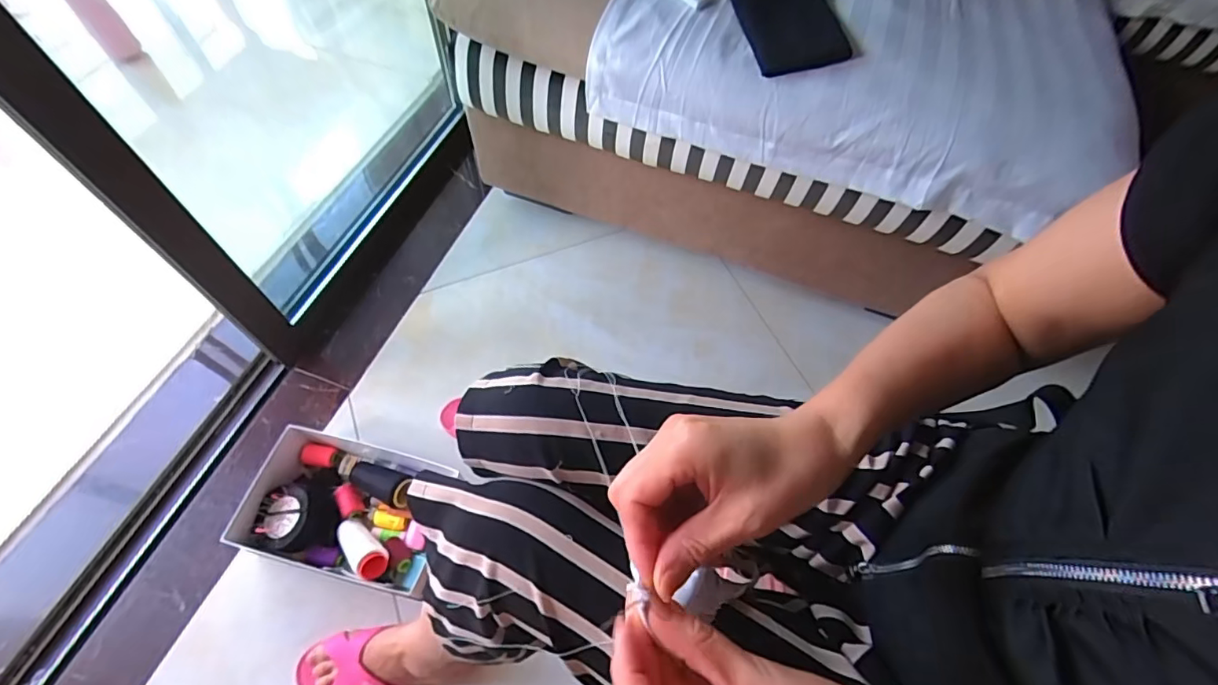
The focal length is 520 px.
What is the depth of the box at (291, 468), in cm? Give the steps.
Endpoints: (227, 524), (422, 582)
Physical size ≈ 31.6 cm
Size in pixels = √((422 − 227)² + (582 − 524)²) = 203 px
Distance = focal length × physical size ÷ size in pixels = 520 × 31.6 ÷ 203 = 80.9 cm
